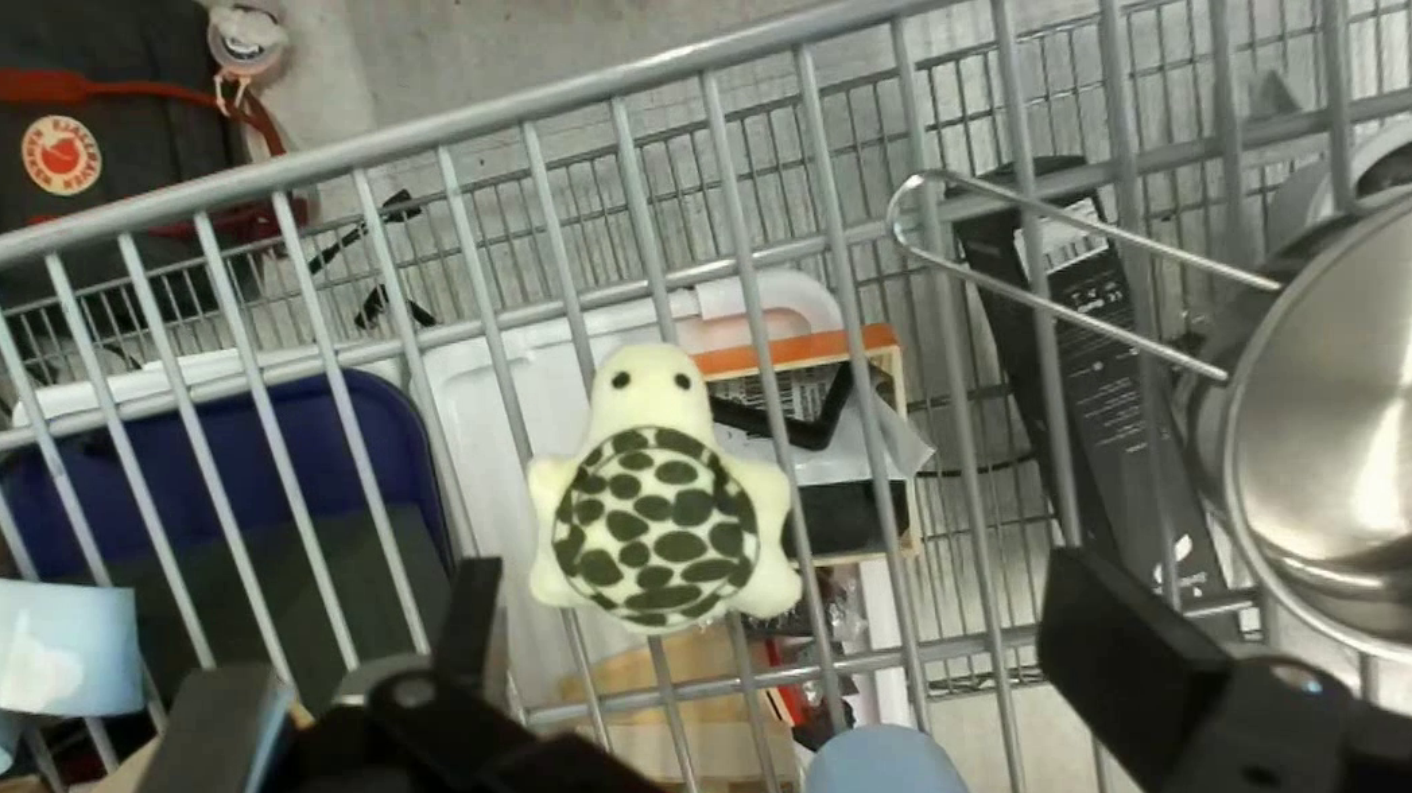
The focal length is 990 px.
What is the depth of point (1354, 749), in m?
0.11
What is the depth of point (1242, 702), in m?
0.12
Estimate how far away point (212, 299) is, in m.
0.92
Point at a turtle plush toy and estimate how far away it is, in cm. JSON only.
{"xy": [658, 509], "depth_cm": 20.7}
